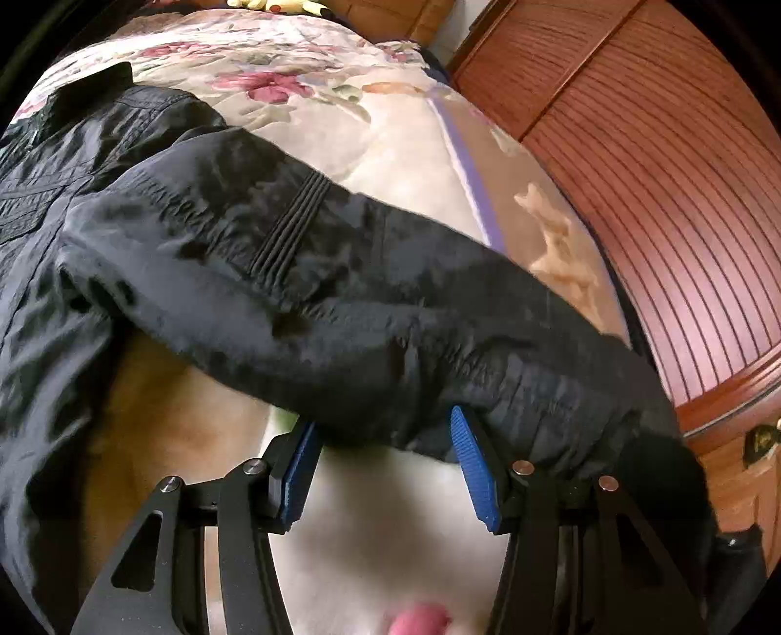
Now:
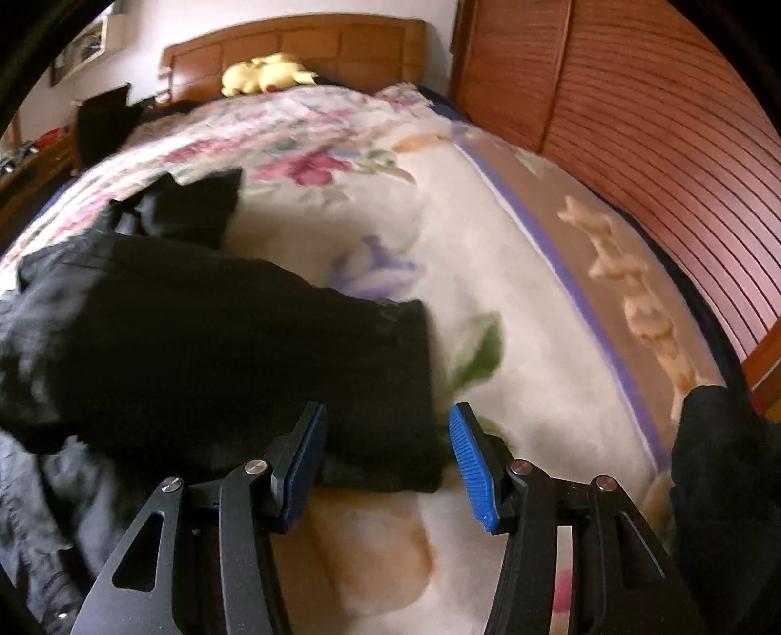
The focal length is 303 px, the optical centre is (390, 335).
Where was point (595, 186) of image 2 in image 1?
[563, 190]
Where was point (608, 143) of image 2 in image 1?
[593, 156]
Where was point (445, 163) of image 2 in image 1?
[410, 113]
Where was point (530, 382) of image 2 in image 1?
hidden
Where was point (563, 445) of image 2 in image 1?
hidden
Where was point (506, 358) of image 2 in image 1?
hidden
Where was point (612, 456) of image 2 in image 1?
hidden
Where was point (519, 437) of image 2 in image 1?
hidden
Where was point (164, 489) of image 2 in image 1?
on the gripper
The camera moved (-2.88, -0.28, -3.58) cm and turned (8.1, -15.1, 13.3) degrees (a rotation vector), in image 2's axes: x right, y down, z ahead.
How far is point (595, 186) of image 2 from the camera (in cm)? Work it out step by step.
Same point in image 1: (563, 190)
Lens distortion: too large to triangulate
Depth by eye ≈ 44.0 cm
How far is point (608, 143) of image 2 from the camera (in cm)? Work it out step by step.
Same point in image 1: (593, 156)
Lens distortion: too large to triangulate
Depth by eye ≈ 37.3 cm
